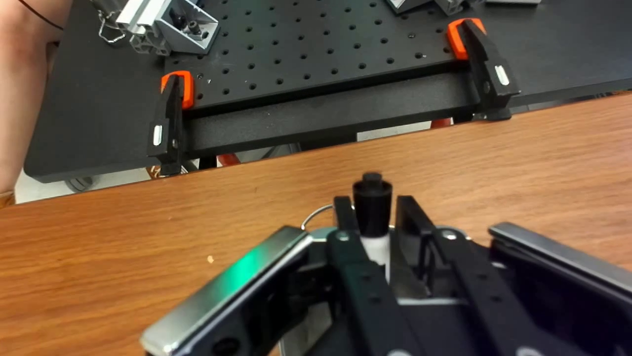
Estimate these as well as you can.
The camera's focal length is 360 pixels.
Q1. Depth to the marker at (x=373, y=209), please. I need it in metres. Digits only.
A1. 0.158

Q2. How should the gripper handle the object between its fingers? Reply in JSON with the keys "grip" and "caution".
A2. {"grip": "hold it steadily from both sides with light, even pressure", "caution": "avoid squeezing hard or letting it slip"}

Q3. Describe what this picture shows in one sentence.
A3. A black robot gripper holds a dark-capped cylindrical object with a white body above a wooden tabletop, with a black perforated board held by orange-tipped clamps on a black surface beyond it.

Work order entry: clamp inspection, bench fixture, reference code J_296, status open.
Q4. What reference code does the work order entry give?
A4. J_296

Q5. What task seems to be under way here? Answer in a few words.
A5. Gripping or moving a small cylindrical object

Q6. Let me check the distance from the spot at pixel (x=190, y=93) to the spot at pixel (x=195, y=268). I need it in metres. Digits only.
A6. 0.166

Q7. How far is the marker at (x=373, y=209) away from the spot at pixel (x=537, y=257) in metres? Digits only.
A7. 0.064

